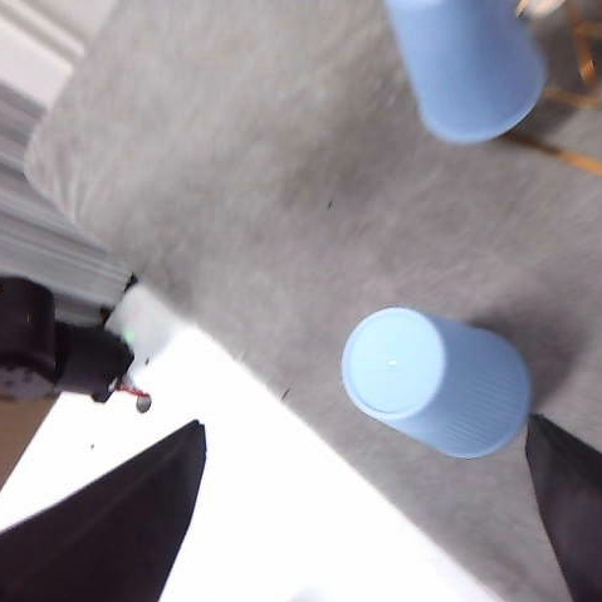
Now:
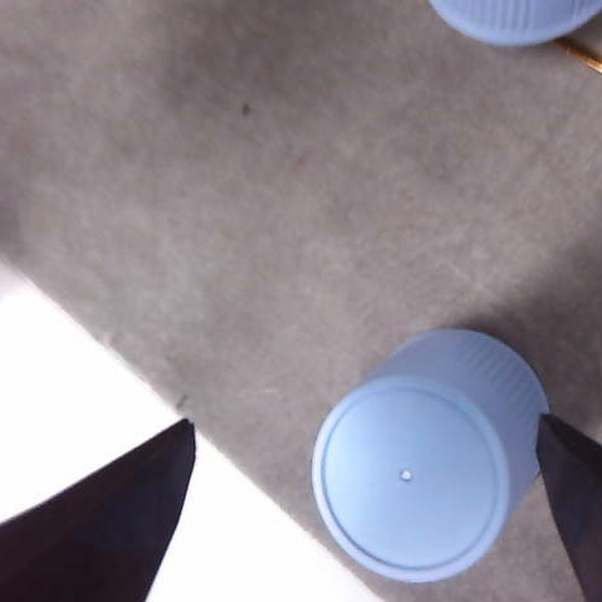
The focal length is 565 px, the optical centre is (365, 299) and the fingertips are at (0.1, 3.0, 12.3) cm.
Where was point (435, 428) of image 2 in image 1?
[407, 333]
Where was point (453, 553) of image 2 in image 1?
[415, 401]
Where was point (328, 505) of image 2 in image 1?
[351, 385]
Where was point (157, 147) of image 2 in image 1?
[276, 233]
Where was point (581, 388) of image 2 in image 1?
[549, 359]
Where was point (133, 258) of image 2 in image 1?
[259, 304]
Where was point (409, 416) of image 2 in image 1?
[393, 329]
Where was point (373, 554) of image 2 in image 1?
[374, 409]
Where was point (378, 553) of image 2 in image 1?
[377, 407]
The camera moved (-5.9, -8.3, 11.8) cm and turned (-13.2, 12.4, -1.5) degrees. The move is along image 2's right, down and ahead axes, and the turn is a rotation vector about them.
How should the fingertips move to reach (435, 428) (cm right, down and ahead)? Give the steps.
Match in image 1: (407, 333)
Lens distortion: small
Corrected for the turn = (407, 333) rotated by (13.2, -12.4, 1.5) degrees = (284, 201)
Disparity in y = 201 - 428 = -227 px
Pixels from centre = 201 - 299 = -98 px
Depth = (focal length * move down - pixels from centre * move ahead) / disparity = (565 * (-8.3) - (-98) * 11.8) / (-227) = (-4689.5 - (-1156.4)) / (-227) = -3533.1 / (-227) = 15.6 cm
Right of the camera = (x - centre x) * depth / focal length = (435 - 365) * 15.6 / 565 = 1.9 cm
Down from the camera = (y - centre y) * depth / focal length = (428 - 299) * 15.6 / 565 = 3.6 cm
From the fingertips = (right, down, depth) - fingertips = (1.9, 3.6, 15.6) - (0.1, 3.0, 12.3) = (1.8, 0.6, 3.3) cm
If I closed now, would that point be between the fingertips? no
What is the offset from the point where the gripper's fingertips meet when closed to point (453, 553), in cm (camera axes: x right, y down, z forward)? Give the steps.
Match in image 1: (415, 401)
Lens distortion: small
Corrected for the turn = (415, 401) rotated by (13.2, -12.4, 1.5) degrees = (291, 269)
Disparity in y = 269 - 553 = -284 px
Pixels from centre = 269 - 299 = -30 px
Depth = (focal length * move down - pixels from centre * move ahead) / disparity = (565 * (-8.3) - (-30) * 11.8) / (-284) = (-4689.5 - (-354)) / (-284) = -4335.5 / (-284) = 15.3 cm
Right of the camera = (x - centre x) * depth / focal length = (453 - 365) * 15.3 / 565 = 2.4 cm
Down from the camera = (y - centre y) * depth / focal length = (553 - 299) * 15.3 / 565 = 6.9 cm
From the fingertips = (right, down, depth) - fingertips = (2.4, 6.9, 15.3) - (0.1, 3.0, 12.3) = (2.3, 3.9, 3.0) cm
If I closed now, would that point be between the fingertips? no
